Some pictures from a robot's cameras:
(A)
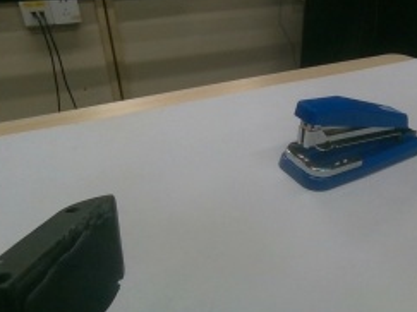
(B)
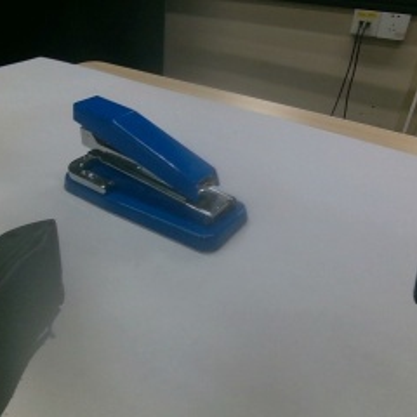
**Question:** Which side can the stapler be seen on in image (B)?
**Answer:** Left

